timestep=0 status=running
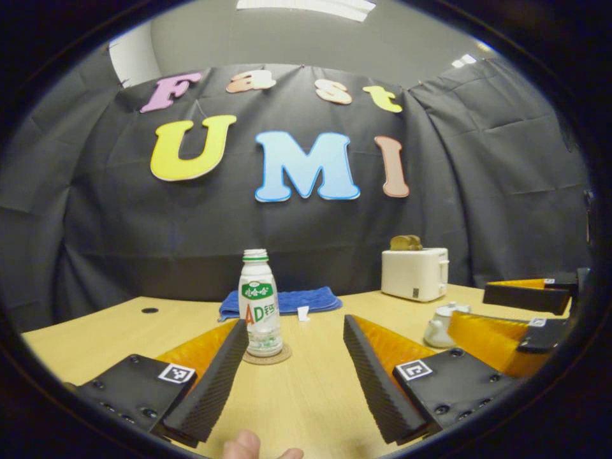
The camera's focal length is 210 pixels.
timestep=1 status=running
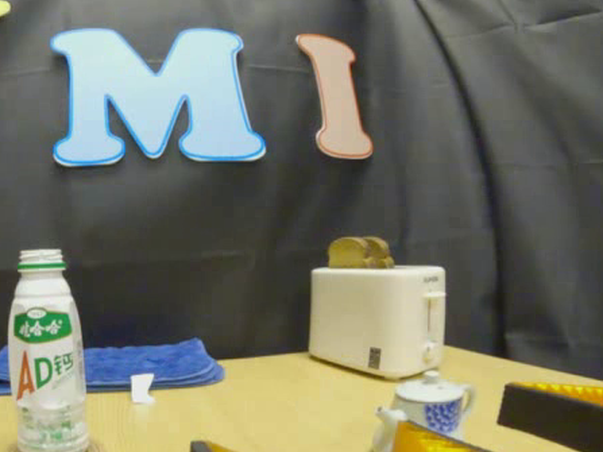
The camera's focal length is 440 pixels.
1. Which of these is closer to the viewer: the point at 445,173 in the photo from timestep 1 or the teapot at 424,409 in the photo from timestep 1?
teapot at 424,409 in the photo from timestep 1
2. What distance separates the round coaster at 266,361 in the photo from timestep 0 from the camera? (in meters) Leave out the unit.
0.279
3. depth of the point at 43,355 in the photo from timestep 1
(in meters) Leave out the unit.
0.275
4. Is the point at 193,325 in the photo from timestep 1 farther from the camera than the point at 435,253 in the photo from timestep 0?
Yes.
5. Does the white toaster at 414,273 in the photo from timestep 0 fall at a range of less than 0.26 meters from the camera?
No.
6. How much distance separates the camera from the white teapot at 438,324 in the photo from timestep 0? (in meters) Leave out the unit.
0.240
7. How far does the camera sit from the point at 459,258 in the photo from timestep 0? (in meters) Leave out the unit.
0.783
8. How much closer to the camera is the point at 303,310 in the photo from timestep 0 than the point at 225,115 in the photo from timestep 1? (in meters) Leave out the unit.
0.254
